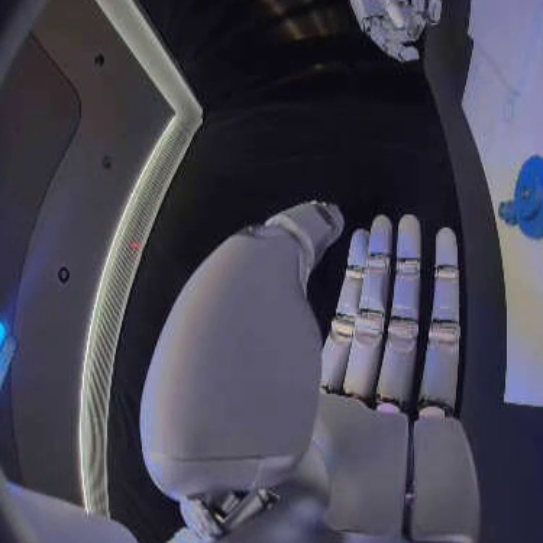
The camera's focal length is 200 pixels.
* **distance camera to the surface at (155, 161) (centimeters):** 126
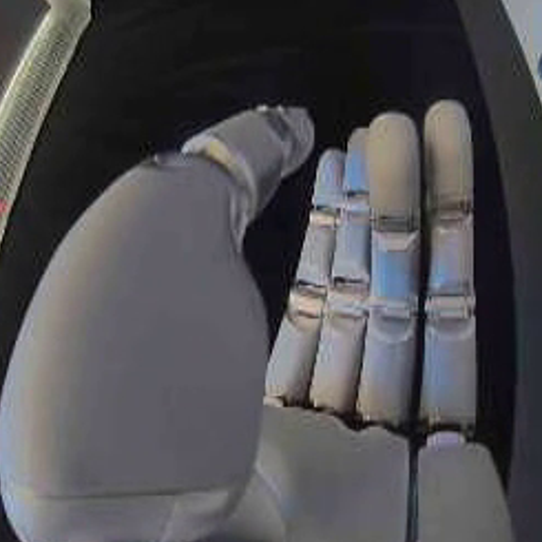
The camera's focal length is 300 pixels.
* **distance camera to the surface at (36, 109) (centimeters):** 103
